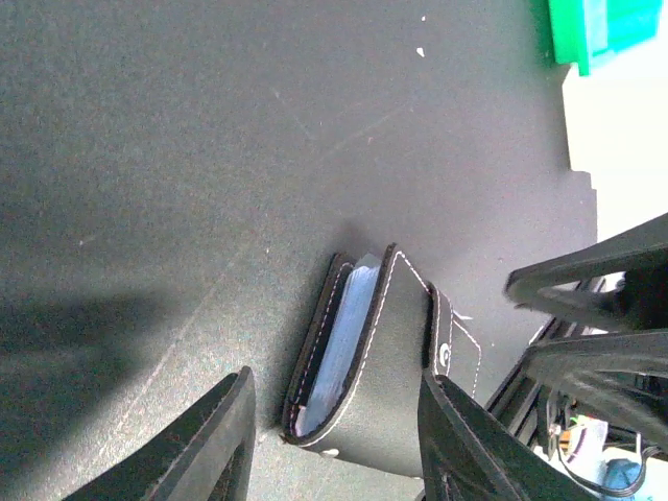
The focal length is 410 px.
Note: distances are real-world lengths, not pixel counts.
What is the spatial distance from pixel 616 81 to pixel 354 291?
1.253 ft

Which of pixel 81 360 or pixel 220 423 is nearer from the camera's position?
pixel 220 423

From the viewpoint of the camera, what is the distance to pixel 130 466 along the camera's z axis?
2.15 inches

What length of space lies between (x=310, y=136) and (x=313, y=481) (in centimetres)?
12.7

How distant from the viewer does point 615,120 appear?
1.310ft

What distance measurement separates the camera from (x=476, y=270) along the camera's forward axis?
0.263m

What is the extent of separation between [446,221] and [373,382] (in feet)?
0.381

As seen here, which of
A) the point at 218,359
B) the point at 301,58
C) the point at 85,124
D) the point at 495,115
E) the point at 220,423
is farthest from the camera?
the point at 495,115

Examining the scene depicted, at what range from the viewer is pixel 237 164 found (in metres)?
0.124

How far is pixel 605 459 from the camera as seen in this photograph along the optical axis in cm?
70.6

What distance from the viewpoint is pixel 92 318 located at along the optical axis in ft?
0.310

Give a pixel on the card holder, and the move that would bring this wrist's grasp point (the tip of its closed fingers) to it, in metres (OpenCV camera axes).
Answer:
[387,397], offset (0.019, 0.019, 0.055)

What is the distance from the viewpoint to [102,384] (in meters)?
0.096

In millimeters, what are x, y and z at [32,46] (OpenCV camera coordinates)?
(-63, -43, 85)

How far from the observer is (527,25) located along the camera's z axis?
33.0cm

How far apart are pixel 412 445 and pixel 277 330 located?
0.078 metres

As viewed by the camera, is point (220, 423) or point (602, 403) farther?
point (602, 403)

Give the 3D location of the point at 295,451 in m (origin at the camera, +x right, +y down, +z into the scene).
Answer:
(-0.014, 0.070, 0.145)
